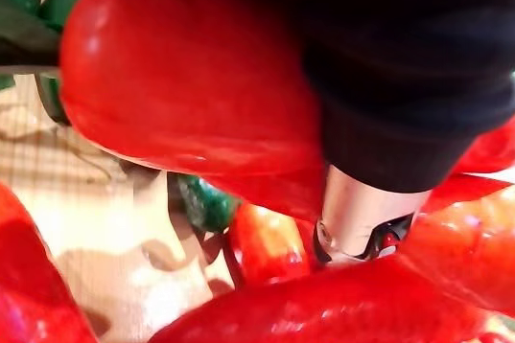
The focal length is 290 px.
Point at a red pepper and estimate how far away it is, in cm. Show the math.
Position in the image: (181, 72)
Edges: (66, 23), (317, 123)
Apparent size = √((317 − 66)² + (123 − 23)²) = 270 px
True size ≈ 6.5 cm
Distance = focal length × true size ÷ apparent size = 290 × 6.5 ÷ 270 = 7.0 cm
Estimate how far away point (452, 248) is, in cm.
9.8
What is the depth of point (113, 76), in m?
0.067
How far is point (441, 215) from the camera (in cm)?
9.9
